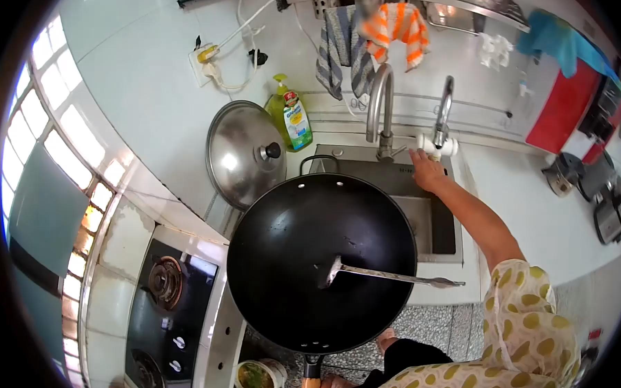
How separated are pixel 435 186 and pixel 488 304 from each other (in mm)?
276

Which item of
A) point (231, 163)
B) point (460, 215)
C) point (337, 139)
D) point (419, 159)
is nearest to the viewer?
point (460, 215)

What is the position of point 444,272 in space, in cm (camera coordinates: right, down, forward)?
(35.1, 21.5, 45.5)

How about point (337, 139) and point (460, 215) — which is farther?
point (337, 139)

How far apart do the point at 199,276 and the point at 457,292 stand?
755 mm

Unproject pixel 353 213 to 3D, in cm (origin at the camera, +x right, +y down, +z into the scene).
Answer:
(8.9, 4.1, 44.0)

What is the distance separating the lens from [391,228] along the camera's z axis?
38.7 centimetres

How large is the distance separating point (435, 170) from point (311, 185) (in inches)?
11.41

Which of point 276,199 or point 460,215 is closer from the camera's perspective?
point 460,215

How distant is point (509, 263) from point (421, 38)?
0.433 meters

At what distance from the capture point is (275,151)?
0.549 m

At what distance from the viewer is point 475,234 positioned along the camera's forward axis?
11.03 inches

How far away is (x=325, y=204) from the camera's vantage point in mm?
467

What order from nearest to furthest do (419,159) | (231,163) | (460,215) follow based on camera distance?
(460,215), (419,159), (231,163)

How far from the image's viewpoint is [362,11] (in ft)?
1.048

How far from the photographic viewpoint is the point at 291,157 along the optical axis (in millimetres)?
777

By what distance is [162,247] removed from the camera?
3.442ft

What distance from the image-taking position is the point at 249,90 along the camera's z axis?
0.591 metres

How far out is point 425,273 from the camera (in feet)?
1.556

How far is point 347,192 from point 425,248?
512 mm

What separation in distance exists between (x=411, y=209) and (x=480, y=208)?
515 mm

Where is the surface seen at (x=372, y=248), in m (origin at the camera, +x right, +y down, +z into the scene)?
(0.125, 0.112, 0.412)
